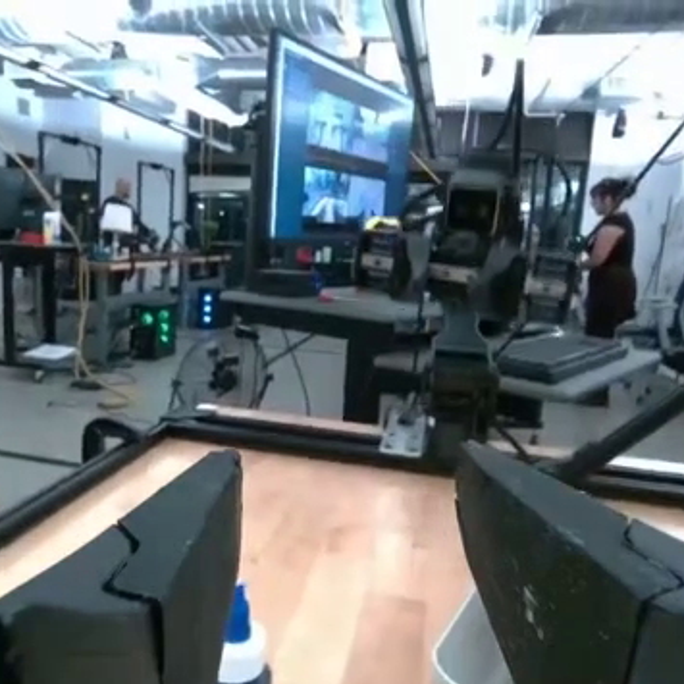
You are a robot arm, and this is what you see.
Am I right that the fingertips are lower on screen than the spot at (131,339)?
Yes.
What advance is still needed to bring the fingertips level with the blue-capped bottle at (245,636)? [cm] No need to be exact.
The forward offset of the blue-capped bottle at (245,636) from the gripper's fingertips along the approach axis is 12 cm.
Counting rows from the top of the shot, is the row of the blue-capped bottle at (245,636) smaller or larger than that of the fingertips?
The row number is larger for the blue-capped bottle at (245,636).
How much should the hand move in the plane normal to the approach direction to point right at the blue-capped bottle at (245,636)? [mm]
In the gripper's own frame, pointing the fingers straight at the blue-capped bottle at (245,636) calls for a shift of 29 mm left and 161 mm down.
